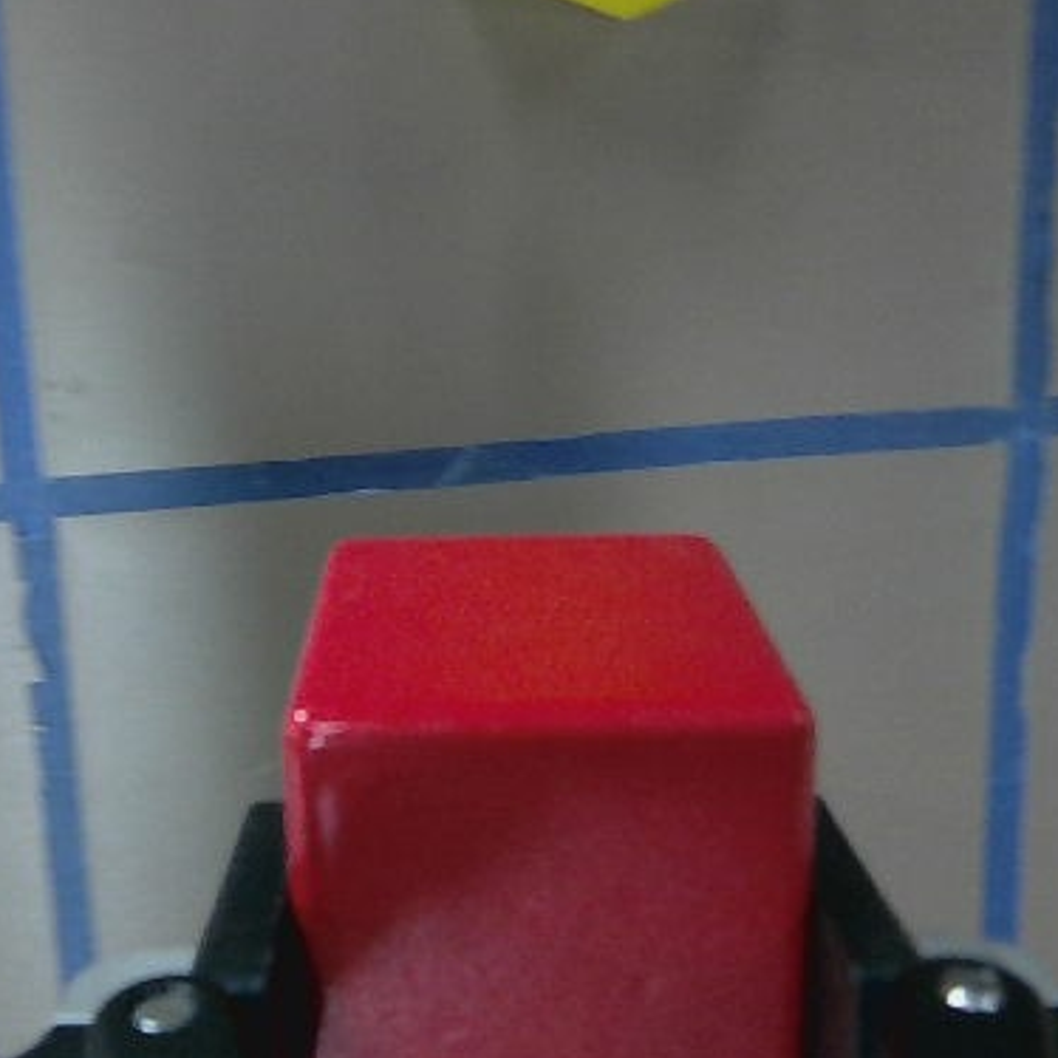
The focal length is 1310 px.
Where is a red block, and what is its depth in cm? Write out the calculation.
Location: (553, 734)
Edges: (289, 804), (810, 804)
Span in pixels = 810 - 289 = 521 px
Real span ≈ 5.0 cm
Depth = focal length × real span / span in pixels = 1310 × 5.0 / 521 = 12.6 cm
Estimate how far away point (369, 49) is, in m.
0.300
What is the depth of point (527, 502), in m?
0.321
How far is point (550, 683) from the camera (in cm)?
13.0
